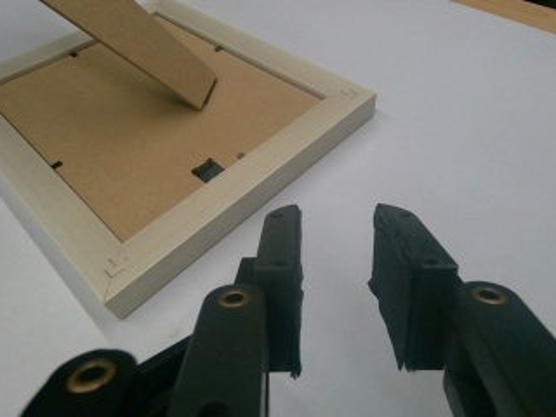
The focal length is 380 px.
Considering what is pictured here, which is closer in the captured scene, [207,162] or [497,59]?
[207,162]

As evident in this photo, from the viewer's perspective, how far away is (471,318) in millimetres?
62

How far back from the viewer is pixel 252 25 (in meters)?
0.352

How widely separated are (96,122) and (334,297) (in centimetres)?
19.4

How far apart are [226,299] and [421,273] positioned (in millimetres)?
38

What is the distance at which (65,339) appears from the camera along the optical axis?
0.179 m

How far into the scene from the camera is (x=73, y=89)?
0.283 metres

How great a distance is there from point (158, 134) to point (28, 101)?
111mm

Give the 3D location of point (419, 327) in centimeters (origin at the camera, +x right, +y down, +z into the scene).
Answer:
(2.9, 2.4, 7.5)

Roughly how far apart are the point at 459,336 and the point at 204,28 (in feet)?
1.054

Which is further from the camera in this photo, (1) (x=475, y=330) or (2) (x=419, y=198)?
(2) (x=419, y=198)

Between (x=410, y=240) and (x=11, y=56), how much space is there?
400mm

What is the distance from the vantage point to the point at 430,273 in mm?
72

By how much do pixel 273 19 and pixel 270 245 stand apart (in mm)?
329

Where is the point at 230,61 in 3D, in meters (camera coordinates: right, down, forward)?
(-0.036, -0.112, 0.290)

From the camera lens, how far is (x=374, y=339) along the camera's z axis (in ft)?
0.539

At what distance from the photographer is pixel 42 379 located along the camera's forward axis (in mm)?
169

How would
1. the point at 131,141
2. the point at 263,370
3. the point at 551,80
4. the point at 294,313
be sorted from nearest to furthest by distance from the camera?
the point at 263,370 → the point at 294,313 → the point at 131,141 → the point at 551,80

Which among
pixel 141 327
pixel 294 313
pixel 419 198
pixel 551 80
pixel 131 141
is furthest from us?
pixel 551 80

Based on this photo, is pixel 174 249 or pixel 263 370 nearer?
pixel 263 370

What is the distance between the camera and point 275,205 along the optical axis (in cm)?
21.5

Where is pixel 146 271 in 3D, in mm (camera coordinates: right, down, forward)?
(-60, 29, 177)

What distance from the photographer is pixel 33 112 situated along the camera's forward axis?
0.270 metres
